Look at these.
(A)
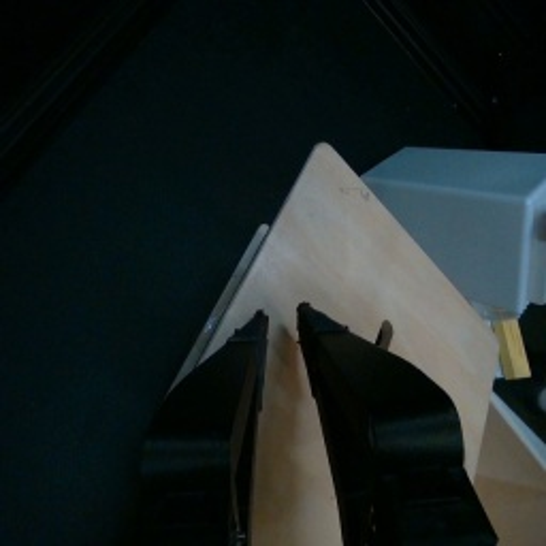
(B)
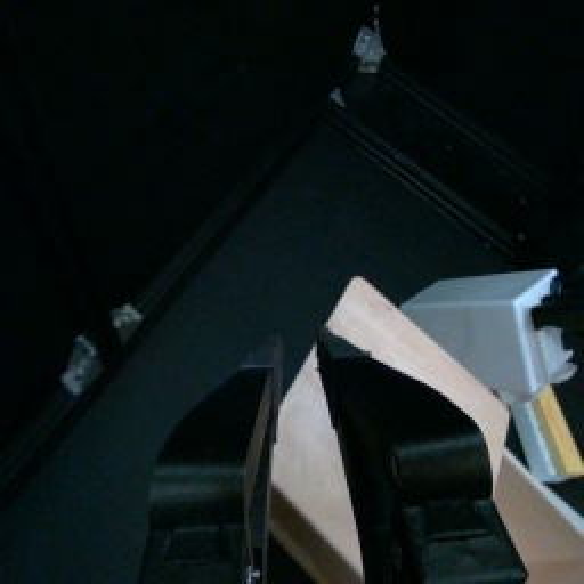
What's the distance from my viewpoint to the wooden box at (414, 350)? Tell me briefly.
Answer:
That's 29.6 cm.
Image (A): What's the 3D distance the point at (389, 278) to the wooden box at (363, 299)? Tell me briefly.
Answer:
Approximately 2.1 cm.
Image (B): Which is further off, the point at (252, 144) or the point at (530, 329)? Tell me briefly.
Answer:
My answer is the point at (252, 144).
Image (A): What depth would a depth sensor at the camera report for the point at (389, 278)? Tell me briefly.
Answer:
Estimated at 18.9 cm.
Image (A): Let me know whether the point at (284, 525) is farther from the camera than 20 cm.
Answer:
Nope.
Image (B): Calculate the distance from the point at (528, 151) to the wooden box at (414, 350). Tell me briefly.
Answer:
My estimate is 50.6 cm.
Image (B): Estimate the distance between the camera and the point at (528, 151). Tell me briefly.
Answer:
It's roughly 62.4 cm from the lens.
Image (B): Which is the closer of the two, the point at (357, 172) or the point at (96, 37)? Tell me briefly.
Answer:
the point at (96, 37)
